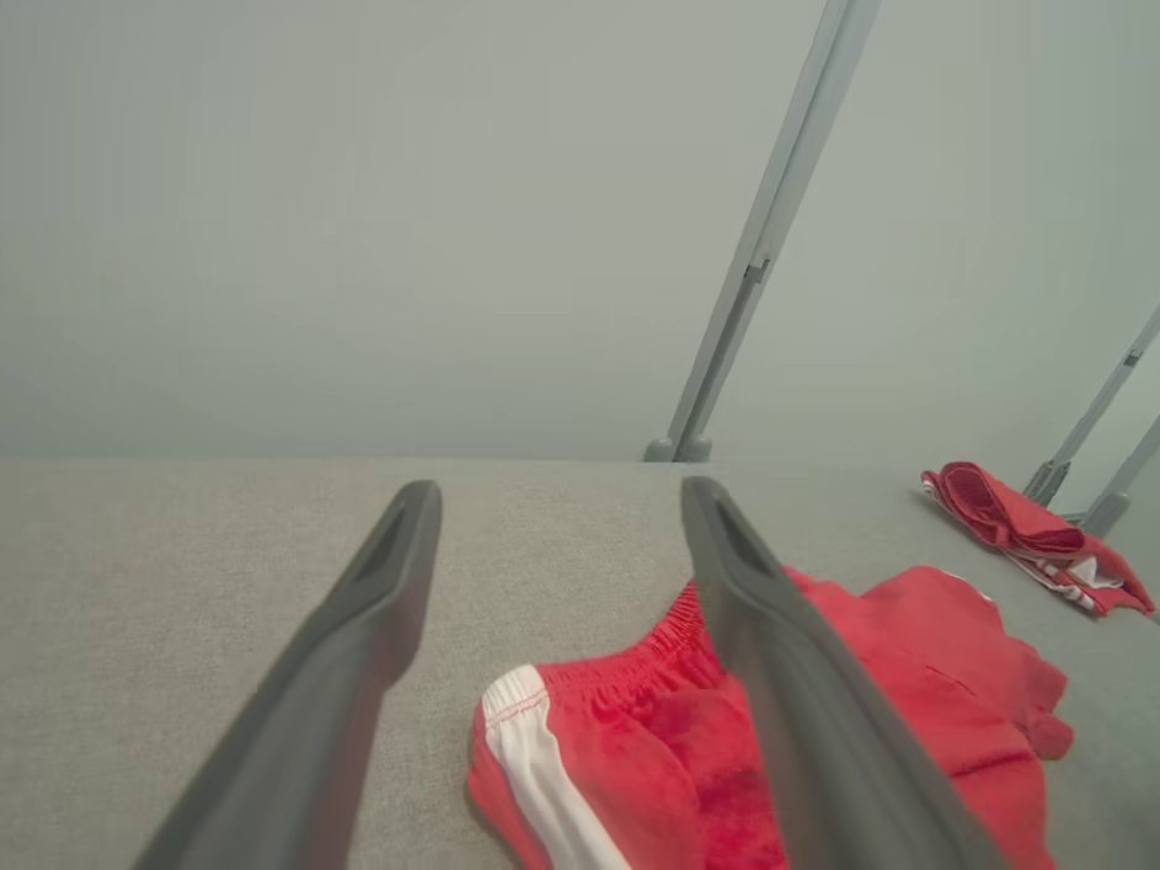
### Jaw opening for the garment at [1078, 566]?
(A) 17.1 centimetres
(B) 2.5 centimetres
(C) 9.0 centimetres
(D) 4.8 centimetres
D

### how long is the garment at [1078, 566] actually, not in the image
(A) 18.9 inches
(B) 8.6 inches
B

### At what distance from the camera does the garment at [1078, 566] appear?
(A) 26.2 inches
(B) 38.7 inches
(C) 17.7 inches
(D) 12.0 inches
C

